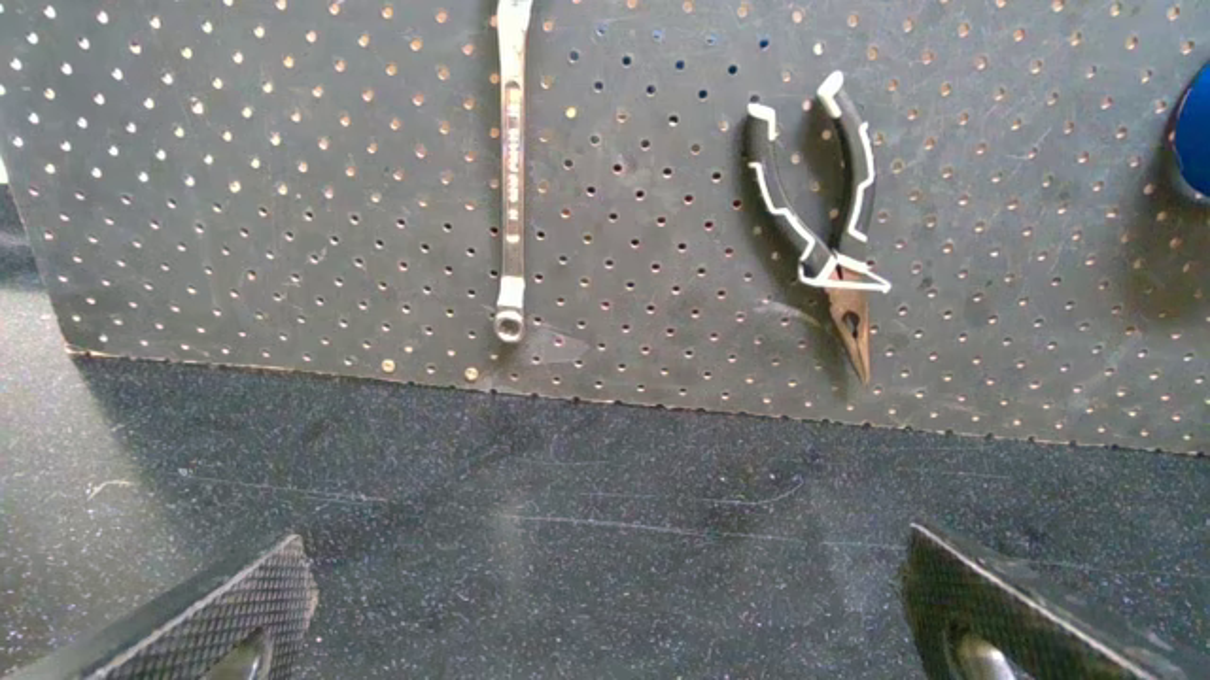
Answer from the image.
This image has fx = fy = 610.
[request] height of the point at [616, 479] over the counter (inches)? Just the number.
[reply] 0.0
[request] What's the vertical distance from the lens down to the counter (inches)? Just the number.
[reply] 9.1
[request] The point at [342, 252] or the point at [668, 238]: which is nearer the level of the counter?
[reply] point at [342, 252]
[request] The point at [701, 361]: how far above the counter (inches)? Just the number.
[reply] 1.4
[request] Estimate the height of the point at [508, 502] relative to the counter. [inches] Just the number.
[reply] 0.0
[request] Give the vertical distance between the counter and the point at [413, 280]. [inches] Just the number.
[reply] 2.8
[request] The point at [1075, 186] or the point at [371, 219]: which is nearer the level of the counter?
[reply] point at [371, 219]
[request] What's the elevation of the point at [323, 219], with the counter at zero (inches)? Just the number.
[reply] 4.1
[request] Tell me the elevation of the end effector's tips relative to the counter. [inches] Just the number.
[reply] 5.9
